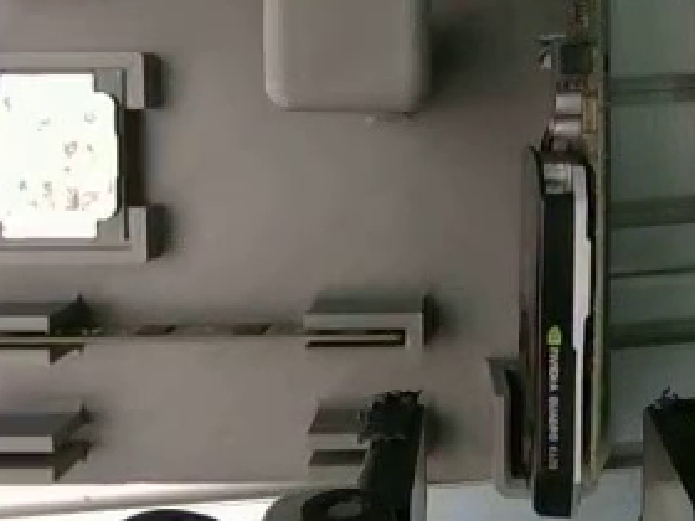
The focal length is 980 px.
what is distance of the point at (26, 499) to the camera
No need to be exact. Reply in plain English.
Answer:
It's about 35 cm away.
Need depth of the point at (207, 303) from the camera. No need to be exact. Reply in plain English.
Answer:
Its depth is about 32 cm.
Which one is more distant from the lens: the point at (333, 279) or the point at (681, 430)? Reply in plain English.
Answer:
That's the point at (333, 279).
